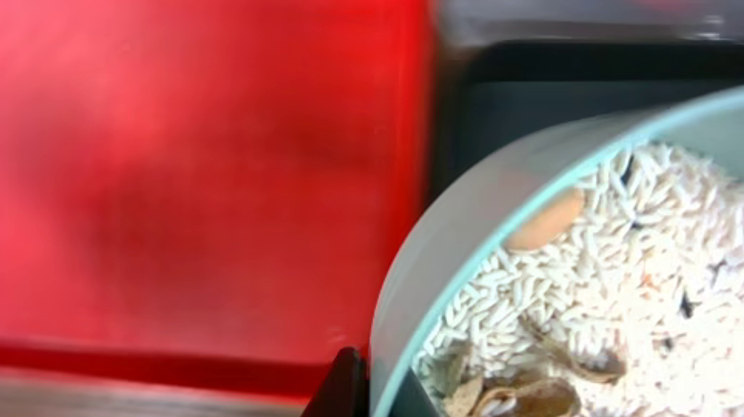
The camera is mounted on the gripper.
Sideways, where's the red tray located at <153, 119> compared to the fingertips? left by 4.4 inches
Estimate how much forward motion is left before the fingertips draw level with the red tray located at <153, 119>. 6.8 inches
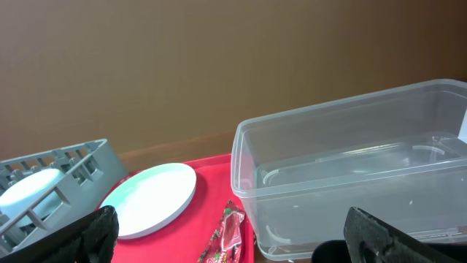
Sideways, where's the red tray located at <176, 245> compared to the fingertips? left by 3.1 inches
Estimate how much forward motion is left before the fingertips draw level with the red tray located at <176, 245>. 6.4 inches
